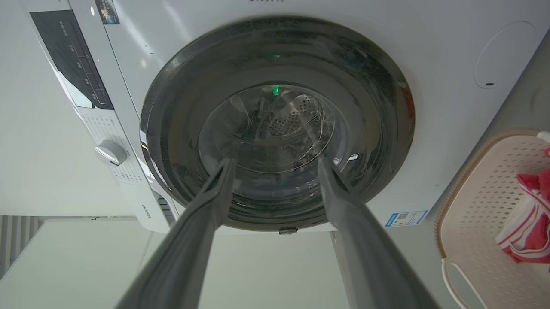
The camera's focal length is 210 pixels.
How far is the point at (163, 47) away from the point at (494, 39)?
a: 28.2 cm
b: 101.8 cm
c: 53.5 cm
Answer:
c
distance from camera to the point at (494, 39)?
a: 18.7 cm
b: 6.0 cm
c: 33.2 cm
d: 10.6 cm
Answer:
c
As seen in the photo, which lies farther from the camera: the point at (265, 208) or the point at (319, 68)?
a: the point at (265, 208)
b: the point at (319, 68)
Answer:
a
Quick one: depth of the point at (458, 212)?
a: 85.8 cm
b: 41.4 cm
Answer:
b
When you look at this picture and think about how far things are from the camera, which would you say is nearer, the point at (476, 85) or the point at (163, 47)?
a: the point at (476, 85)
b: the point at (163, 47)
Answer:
b
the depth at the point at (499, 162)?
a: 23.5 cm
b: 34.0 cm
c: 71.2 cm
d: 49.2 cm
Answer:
b
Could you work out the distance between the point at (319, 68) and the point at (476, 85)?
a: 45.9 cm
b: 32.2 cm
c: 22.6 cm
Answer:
b
